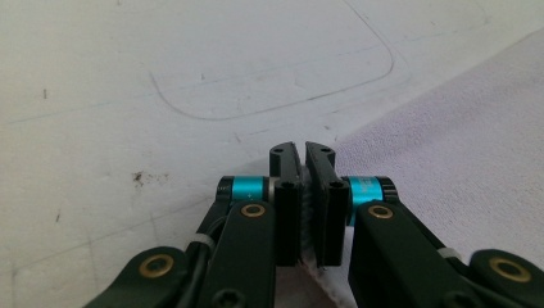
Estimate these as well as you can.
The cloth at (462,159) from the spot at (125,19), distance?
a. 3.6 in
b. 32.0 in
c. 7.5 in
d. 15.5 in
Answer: c
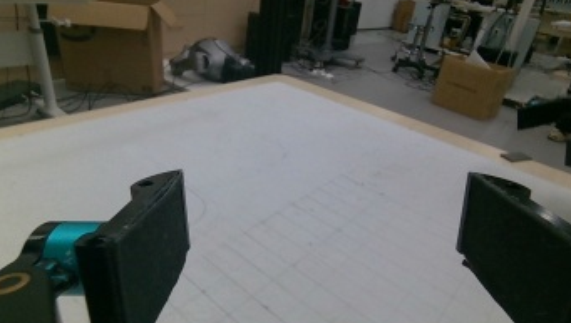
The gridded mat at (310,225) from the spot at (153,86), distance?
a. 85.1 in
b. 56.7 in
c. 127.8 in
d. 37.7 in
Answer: a
